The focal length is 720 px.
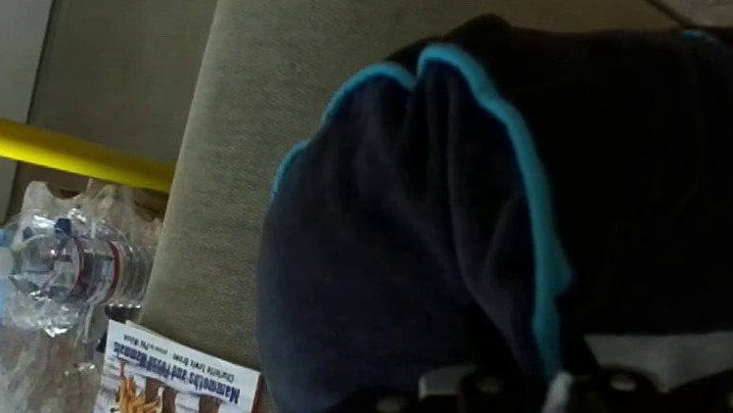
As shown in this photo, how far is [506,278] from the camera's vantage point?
5.70 inches

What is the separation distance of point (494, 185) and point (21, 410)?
1127mm

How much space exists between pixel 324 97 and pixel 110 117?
6.759 ft

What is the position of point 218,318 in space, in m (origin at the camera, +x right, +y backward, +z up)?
(-0.108, -0.525, -0.082)

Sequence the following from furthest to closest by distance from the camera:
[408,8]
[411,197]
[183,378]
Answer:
[183,378], [408,8], [411,197]

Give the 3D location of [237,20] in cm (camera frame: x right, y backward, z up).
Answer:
(-9.5, -54.9, 13.7)

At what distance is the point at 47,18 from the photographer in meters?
2.732

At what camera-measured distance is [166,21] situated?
7.325 feet

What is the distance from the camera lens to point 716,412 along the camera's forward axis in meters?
0.116

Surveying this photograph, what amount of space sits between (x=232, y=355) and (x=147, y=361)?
0.085 metres

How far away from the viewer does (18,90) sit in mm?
2724

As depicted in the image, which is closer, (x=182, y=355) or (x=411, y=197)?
(x=411, y=197)

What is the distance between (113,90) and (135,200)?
1628 mm

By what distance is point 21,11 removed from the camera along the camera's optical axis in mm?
2654

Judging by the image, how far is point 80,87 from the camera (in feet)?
8.343

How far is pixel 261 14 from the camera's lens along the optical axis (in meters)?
0.534

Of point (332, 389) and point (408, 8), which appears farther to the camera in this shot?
point (408, 8)

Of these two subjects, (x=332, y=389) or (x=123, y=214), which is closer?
(x=332, y=389)

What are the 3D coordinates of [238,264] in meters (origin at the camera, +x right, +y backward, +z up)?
(-0.092, -0.521, -0.043)

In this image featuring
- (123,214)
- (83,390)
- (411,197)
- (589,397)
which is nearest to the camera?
(589,397)

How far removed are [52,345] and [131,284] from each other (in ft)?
1.252

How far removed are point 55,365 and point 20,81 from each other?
6.501 ft

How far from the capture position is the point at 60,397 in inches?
40.09
